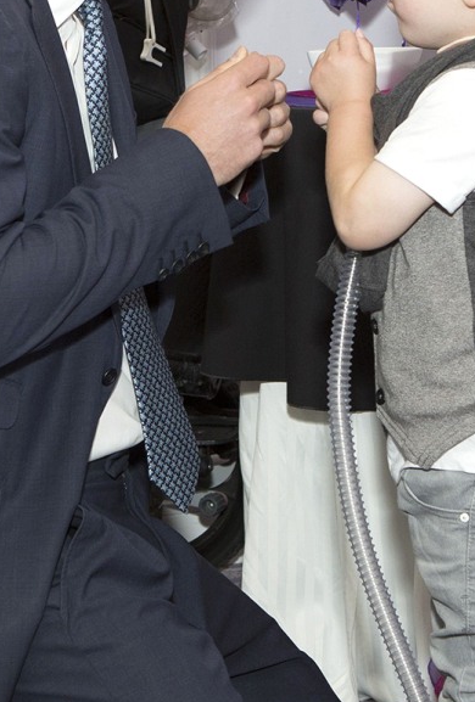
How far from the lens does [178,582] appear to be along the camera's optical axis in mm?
1793

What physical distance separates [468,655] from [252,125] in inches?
22.5

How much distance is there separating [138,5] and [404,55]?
0.46m

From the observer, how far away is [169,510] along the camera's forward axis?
3.02 metres

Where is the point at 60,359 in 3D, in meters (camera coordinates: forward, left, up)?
(1.51, 0.17, -0.01)

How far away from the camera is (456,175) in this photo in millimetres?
1469

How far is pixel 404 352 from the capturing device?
1.56 metres

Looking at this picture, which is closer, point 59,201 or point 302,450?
point 59,201

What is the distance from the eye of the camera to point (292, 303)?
2077 millimetres

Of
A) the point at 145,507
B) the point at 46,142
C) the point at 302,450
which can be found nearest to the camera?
the point at 46,142

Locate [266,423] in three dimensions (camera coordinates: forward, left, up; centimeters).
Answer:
(226, -4, -11)

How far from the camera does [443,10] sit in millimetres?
1570

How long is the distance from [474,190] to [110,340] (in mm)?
387

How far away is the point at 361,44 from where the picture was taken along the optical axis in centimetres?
162

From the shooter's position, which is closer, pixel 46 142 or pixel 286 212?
pixel 46 142

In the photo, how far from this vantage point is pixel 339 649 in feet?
7.39

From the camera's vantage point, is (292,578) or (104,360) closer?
(104,360)

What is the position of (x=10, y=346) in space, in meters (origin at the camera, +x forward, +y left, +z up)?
(1.39, 0.20, 0.00)

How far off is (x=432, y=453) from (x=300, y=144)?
2.12 ft

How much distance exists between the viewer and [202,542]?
2919 mm

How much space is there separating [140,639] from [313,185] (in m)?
0.74

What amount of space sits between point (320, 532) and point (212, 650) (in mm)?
654

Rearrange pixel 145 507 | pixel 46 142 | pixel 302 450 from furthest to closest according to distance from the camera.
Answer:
pixel 302 450
pixel 145 507
pixel 46 142
